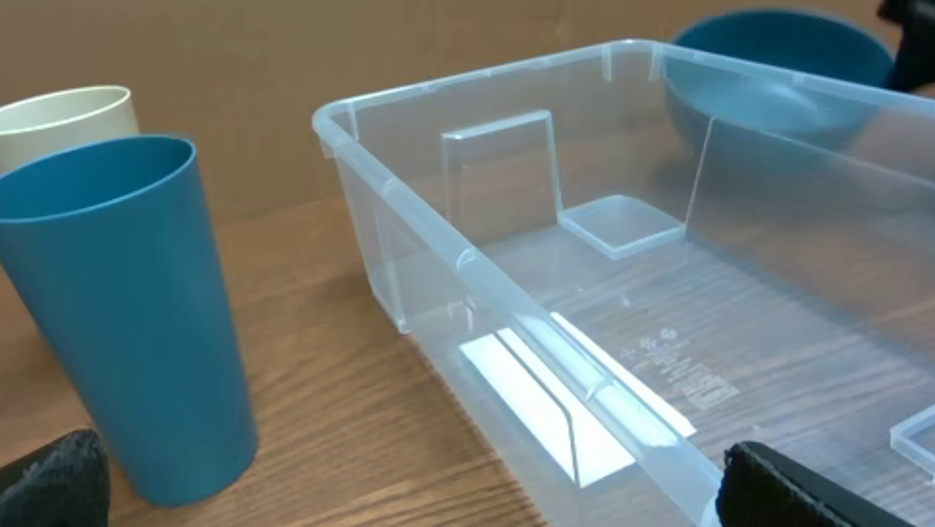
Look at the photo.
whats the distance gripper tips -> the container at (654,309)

approx. 0.344 meters

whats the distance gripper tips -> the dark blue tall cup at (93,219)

approx. 0.184 meters

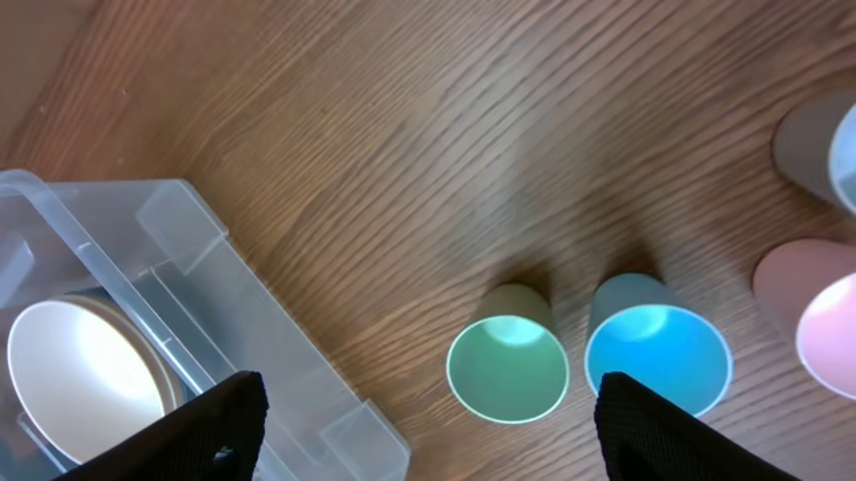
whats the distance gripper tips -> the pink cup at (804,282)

approx. 0.249 meters

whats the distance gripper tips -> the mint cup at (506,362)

approx. 0.253 meters

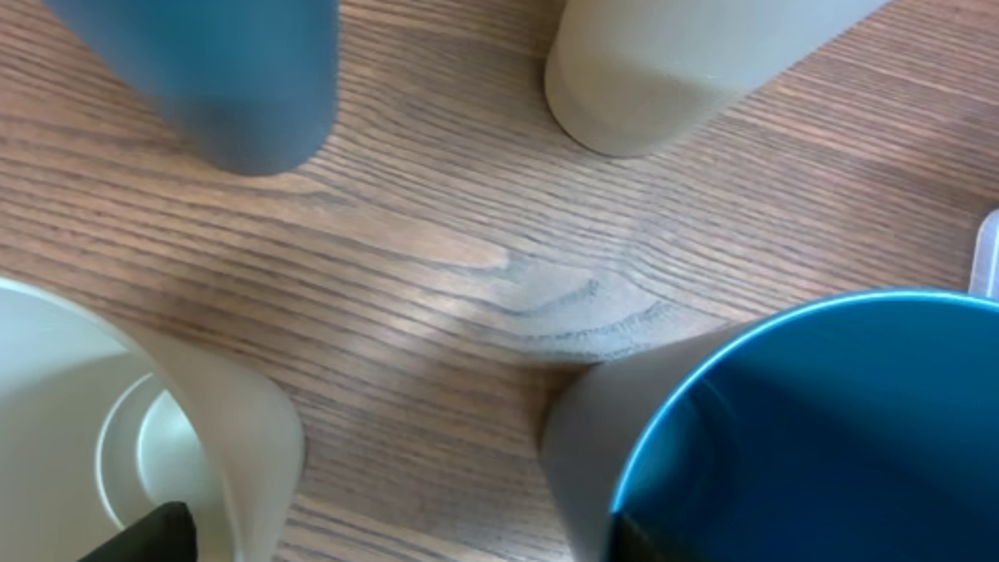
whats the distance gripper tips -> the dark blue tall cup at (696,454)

approx. 0.169 meters

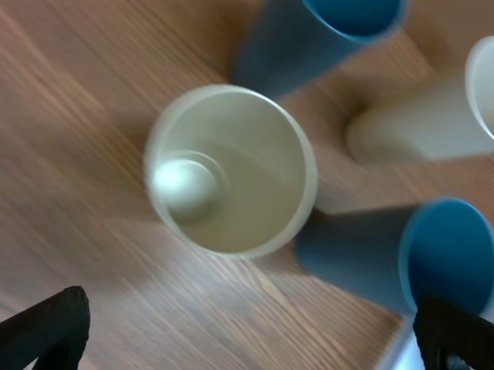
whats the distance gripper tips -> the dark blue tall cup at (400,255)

approx. 0.150 meters

